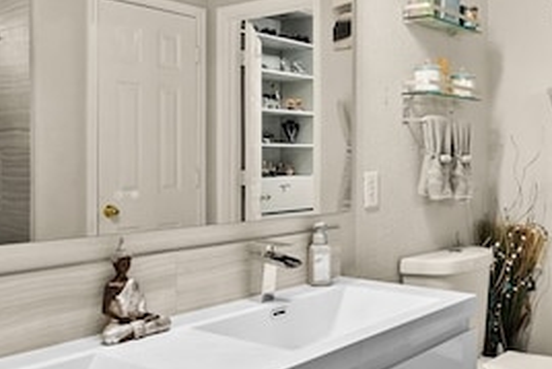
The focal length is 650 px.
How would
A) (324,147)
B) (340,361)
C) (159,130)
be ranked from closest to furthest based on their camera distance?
(340,361) → (159,130) → (324,147)

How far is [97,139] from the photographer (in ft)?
5.02

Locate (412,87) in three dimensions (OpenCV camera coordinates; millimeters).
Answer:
(501, -354, 2315)

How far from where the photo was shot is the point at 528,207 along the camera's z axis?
2752 millimetres

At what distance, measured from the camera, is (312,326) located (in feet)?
6.02

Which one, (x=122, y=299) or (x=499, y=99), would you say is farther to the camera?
(x=499, y=99)

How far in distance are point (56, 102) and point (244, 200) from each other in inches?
21.7

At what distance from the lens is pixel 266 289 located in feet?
5.91

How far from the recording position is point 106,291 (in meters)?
1.53

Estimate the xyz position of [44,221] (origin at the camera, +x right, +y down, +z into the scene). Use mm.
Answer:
(-446, 71, 1458)

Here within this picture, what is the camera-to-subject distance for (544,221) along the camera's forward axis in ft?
8.86

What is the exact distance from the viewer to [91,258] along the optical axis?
1530 mm

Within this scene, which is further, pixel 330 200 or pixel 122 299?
pixel 330 200

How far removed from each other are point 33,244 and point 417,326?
0.84 metres

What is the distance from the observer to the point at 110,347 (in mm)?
1418

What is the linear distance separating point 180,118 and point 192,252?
0.33 m

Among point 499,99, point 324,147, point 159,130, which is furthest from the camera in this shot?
point 499,99

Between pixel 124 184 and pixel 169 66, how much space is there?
1.00 feet

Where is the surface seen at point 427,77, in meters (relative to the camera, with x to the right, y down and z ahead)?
(0.55, -0.39, 2.30)

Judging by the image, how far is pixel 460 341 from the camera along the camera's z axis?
5.55 feet

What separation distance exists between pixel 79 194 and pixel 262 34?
656mm

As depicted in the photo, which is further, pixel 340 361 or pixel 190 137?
pixel 190 137

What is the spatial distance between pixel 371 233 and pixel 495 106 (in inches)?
40.9
